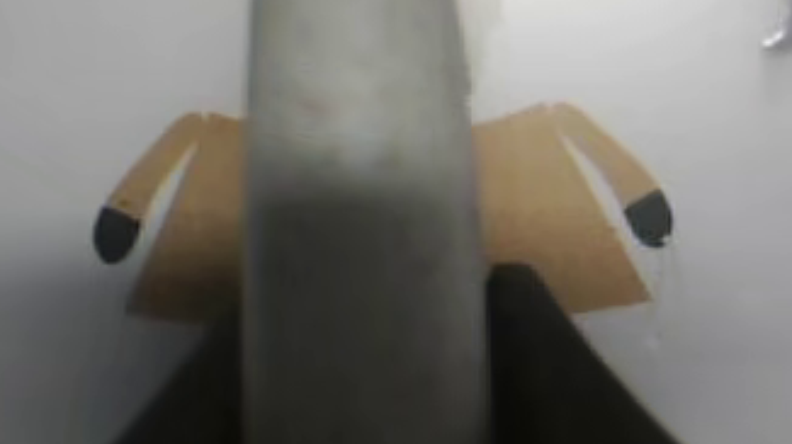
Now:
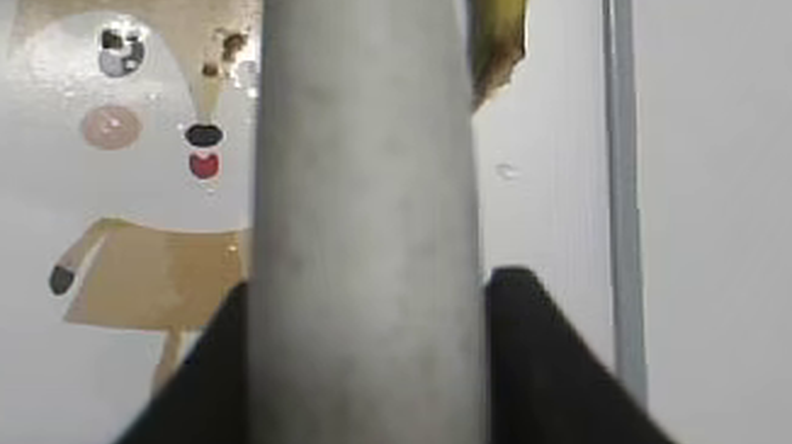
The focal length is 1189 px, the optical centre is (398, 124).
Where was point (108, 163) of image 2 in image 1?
[192, 5]
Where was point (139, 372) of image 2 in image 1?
hidden
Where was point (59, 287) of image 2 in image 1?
[113, 249]
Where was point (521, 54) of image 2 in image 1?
out of view
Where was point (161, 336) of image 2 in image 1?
hidden
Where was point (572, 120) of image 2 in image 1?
out of view
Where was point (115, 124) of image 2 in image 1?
out of view
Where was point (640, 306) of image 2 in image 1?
out of view
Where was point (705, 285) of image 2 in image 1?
out of view
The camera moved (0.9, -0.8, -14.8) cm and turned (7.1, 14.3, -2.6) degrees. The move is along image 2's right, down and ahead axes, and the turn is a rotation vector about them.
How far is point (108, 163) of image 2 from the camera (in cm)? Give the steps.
Match in image 1: (192, 5)
Lens distortion: small
Without the rotation = (192, 5) rotated by (-7.1, -14.3, 2.6) degrees = (-130, 133)
Shift in x = -130 − 108 = -238 px
Pixels from centre = -130 − 398 = -528 px
Depth = (focal length × move right − pixels from centre × move ahead) / shift = (1189 × 0.9 − (-528) × (-14.8)) / (-238) = (1070.1 − 7814.4) / (-238) = -6744.3 / (-238) = 28.3 cm
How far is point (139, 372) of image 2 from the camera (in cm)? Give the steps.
Match in image 1: hidden, so can't triangulate
Depth ≈ 27.7 cm
